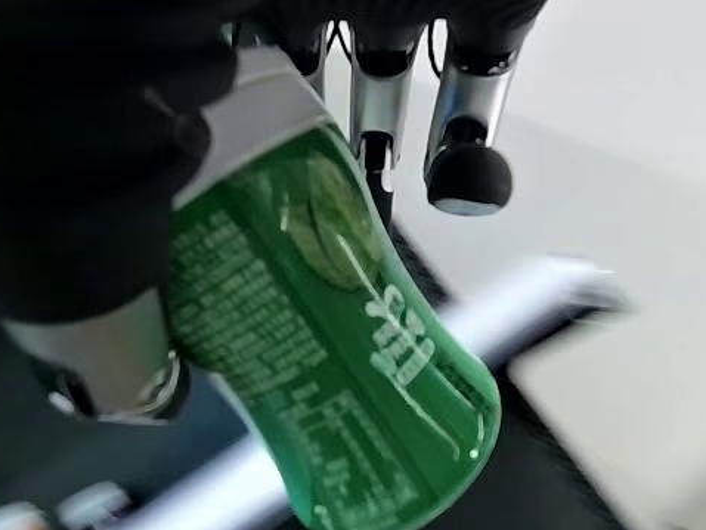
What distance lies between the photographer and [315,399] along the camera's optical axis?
9.7cm

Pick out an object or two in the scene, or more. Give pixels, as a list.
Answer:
- bottle [344, 368]

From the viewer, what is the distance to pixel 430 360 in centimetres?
10.0

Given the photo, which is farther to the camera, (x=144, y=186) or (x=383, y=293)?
(x=383, y=293)

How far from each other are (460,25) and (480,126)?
0.034 metres

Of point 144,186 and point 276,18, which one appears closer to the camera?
point 144,186

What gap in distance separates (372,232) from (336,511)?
0.207ft

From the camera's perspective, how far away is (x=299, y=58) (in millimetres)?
112

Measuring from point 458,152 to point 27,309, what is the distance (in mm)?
101

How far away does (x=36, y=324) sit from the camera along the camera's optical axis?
0.066m

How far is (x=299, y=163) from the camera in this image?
0.083m

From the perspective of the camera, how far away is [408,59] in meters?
0.128

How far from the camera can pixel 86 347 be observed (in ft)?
0.235

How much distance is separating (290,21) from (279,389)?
7.1 centimetres

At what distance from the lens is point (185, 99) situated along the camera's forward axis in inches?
2.25

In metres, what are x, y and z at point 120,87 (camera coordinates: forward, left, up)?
(0.051, 0.026, 0.020)

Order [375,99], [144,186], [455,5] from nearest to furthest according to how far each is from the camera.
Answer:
1. [144,186]
2. [455,5]
3. [375,99]

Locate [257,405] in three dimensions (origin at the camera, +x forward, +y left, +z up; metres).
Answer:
(0.099, 0.020, -0.030)
